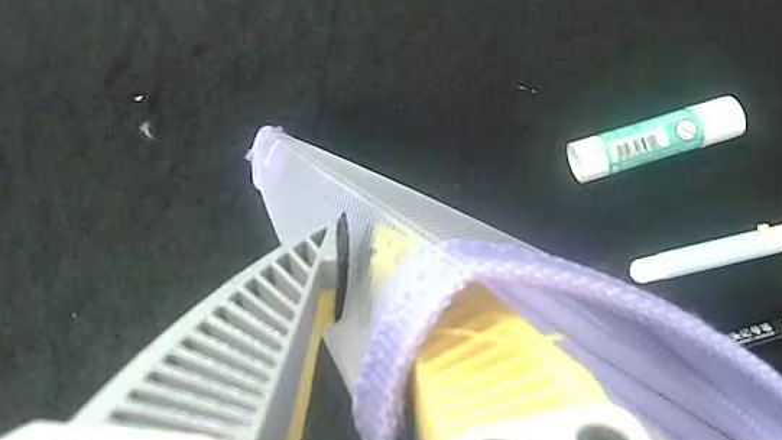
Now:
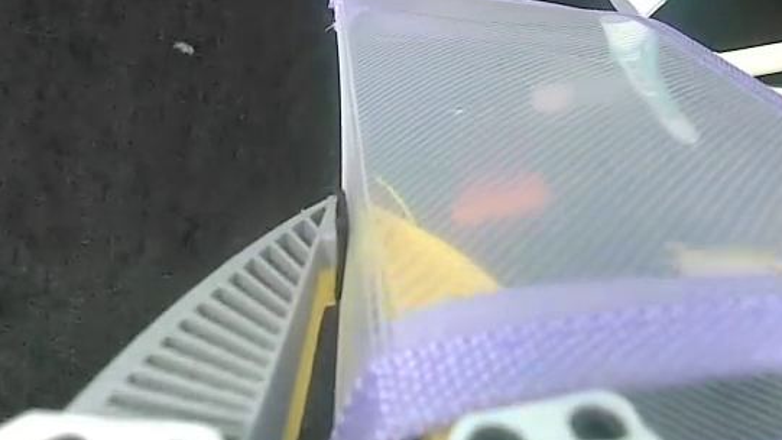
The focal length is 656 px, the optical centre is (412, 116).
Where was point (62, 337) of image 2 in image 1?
out of view
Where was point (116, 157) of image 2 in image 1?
hidden
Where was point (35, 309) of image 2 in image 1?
out of view
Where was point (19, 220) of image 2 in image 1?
hidden
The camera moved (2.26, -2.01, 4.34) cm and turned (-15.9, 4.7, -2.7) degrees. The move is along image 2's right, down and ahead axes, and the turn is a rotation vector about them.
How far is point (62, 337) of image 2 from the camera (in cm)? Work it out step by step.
Same point in image 1: out of view, so can't triangulate
Depth ≈ 27.7 cm
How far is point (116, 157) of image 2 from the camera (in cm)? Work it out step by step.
Same point in image 1: hidden, so can't triangulate
Depth ≈ 26.6 cm
